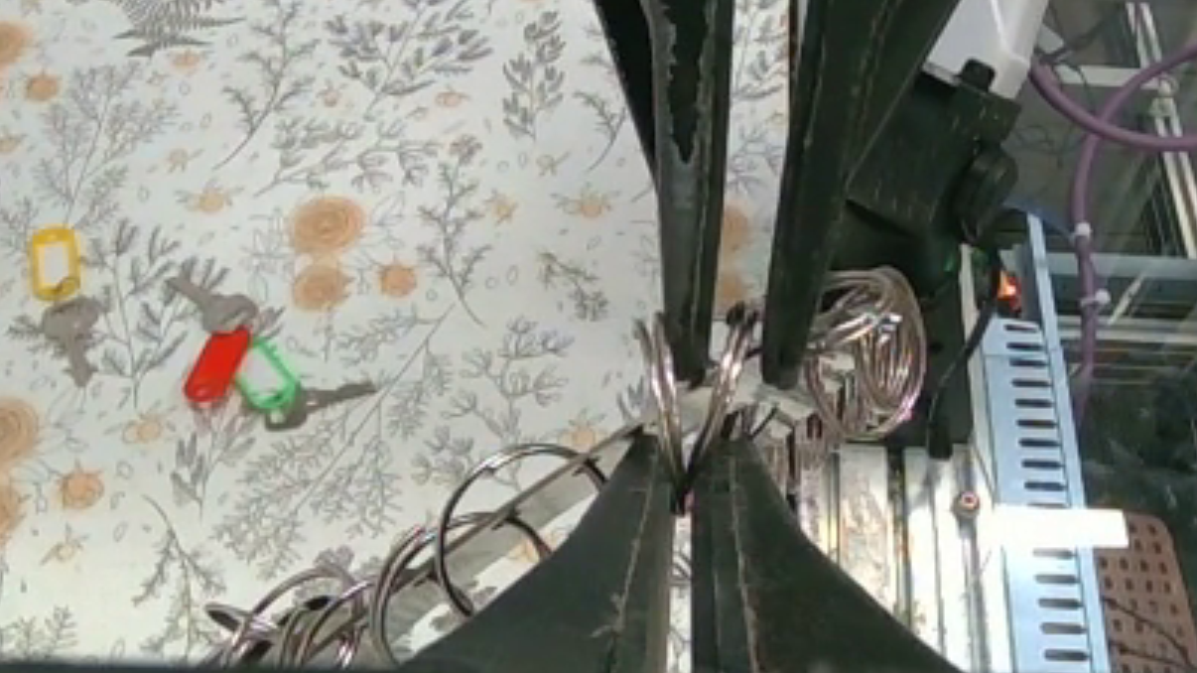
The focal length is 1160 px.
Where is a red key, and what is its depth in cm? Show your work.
Pixel: (206, 382)
Edge pixels: (199, 402), (235, 330)
Size in pixels = √((235 - 199)² + (402 - 330)²) = 80 px
Physical size ≈ 3.9 cm
Distance from the camera = focal length · physical size / size in pixels = 1160 · 3.9 / 80 = 56.5 cm
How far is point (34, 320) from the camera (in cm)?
56.8
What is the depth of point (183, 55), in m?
0.679
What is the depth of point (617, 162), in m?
0.635
